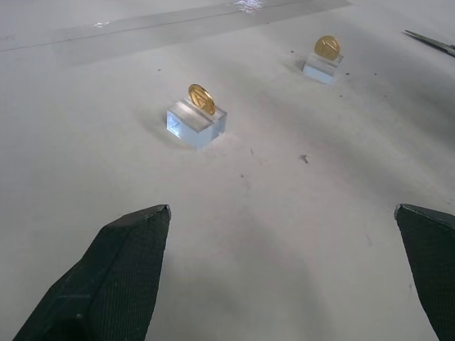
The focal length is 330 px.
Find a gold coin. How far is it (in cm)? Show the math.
Pixel: (200, 96)
Opposite edges: (189, 86), (215, 112)
Size in the image = √((215 − 189)² + (112 − 86)²) = 37 px
Real size ≈ 2.4 cm
Depth = focal length × real size ÷ size in the image = 330 × 2.4 ÷ 37 = 21.4 cm
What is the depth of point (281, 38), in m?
0.343
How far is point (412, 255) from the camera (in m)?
0.093
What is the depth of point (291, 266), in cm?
17.0
